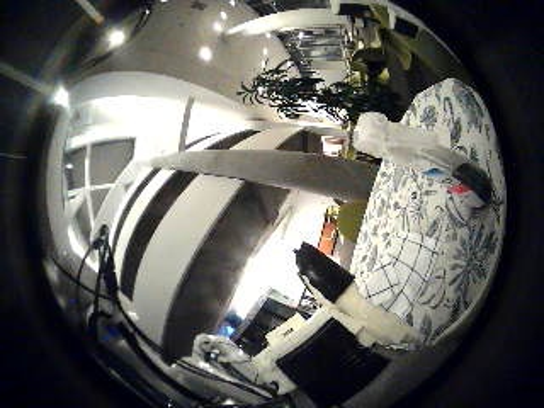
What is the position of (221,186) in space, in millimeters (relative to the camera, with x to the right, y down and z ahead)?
(-881, -269, 2221)

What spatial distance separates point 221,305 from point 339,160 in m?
3.643

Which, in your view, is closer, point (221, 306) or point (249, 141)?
point (221, 306)

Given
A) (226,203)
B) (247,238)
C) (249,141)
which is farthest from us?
(249,141)

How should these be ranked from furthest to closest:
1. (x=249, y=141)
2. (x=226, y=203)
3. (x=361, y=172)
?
1. (x=249, y=141)
2. (x=226, y=203)
3. (x=361, y=172)

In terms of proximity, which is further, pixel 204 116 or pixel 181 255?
pixel 204 116

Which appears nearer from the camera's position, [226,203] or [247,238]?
[226,203]

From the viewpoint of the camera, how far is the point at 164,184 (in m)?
2.708

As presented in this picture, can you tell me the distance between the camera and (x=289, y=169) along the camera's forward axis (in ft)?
5.836

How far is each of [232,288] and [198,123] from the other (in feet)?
16.578

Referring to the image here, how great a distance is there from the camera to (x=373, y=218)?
1.728 ft

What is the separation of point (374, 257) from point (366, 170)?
143.4cm

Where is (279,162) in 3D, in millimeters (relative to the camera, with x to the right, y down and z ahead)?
(123, -566, 1840)

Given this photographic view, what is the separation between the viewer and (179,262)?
4.954 feet

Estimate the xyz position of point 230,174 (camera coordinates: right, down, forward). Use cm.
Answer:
(-73.5, -48.6, 225.0)

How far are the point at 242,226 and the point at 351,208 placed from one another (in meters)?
1.850

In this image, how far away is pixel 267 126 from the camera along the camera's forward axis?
15.465ft

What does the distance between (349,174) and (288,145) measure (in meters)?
2.174

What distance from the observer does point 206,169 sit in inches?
96.09

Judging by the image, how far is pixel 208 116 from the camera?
381.3 centimetres

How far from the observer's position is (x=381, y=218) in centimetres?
43.0

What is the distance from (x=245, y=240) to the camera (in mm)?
2611

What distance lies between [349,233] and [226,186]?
1975 mm
